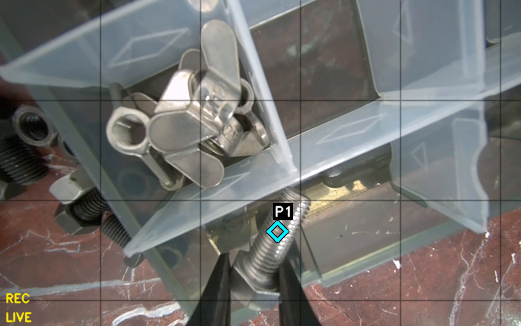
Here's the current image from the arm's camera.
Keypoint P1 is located 2.7 centimeters from the end effector's fingertips.
